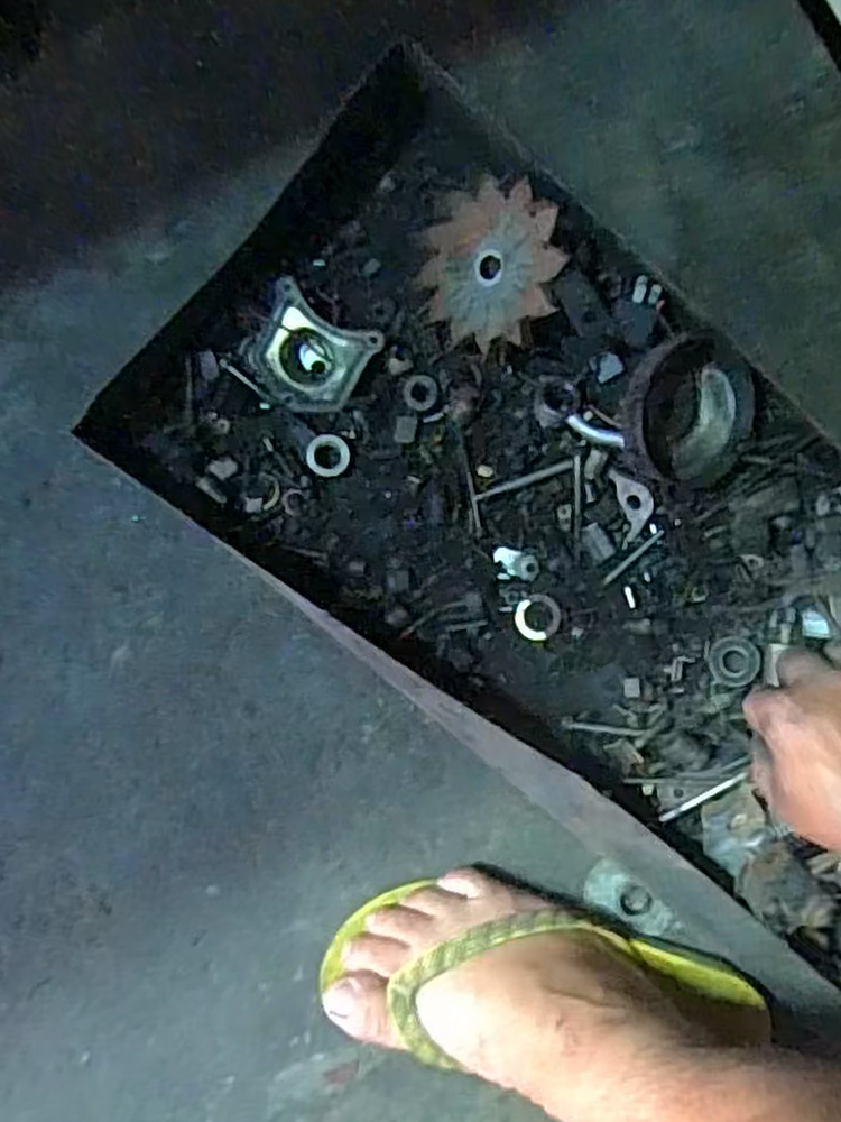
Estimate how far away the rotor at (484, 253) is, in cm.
53.1
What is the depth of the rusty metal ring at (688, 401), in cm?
55.3
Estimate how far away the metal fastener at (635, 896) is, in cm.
56.4
